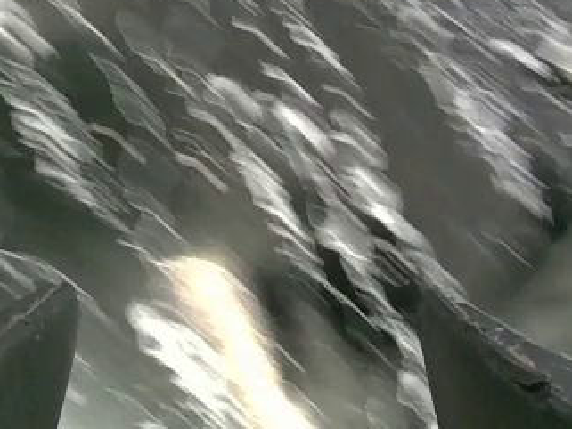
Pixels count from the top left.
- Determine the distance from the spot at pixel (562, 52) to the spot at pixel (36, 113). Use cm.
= 49.9
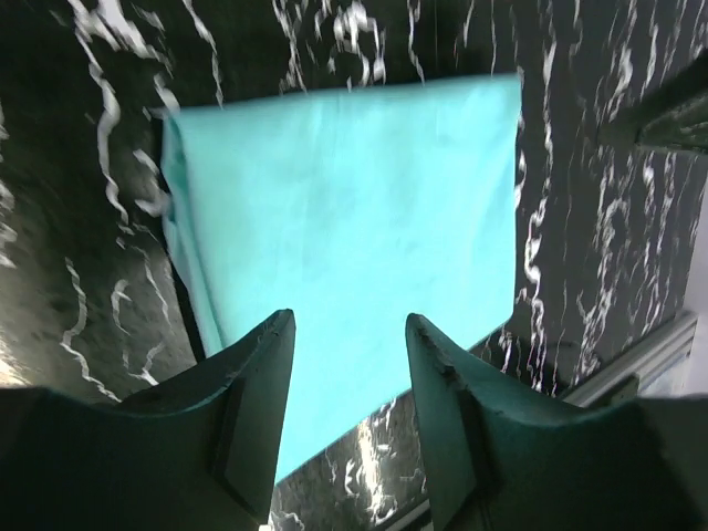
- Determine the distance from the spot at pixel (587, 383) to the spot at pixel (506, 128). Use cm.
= 39.6
